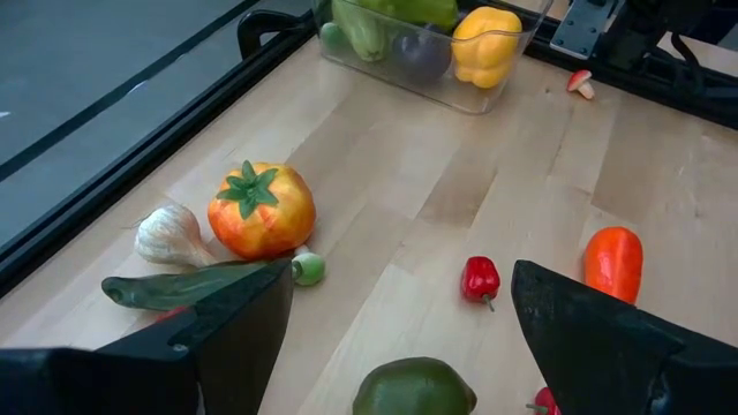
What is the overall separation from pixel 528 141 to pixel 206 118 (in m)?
0.35

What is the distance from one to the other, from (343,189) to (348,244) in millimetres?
60

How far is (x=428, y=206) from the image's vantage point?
0.35 metres

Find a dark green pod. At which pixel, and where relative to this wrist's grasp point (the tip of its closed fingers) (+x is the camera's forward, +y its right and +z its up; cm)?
(185,286), offset (15.6, -14.4, -3.4)

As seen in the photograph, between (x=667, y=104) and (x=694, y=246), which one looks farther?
(x=667, y=104)

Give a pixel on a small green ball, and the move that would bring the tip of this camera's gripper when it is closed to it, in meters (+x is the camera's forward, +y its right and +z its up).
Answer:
(307, 269), offset (0.178, -0.060, -0.025)

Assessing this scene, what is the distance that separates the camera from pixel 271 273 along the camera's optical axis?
9.2cm

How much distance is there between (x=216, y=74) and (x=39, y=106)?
72.8 cm

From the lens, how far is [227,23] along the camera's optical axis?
77.78 inches

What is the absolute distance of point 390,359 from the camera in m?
0.28

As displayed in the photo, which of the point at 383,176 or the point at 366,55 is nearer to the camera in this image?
the point at 383,176

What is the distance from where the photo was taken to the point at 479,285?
0.29 m

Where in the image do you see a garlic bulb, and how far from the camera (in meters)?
[171, 234], 0.280 meters

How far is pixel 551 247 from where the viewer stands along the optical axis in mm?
333

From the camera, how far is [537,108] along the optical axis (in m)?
0.44

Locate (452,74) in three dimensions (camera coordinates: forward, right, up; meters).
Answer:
(0.419, 0.090, 0.155)

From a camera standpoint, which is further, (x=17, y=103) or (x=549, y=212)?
(x=17, y=103)

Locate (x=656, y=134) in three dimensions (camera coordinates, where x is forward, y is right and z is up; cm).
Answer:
(42.2, 32.4, 8.8)

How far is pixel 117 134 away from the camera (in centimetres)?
150.3

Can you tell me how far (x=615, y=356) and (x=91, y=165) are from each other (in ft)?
5.78
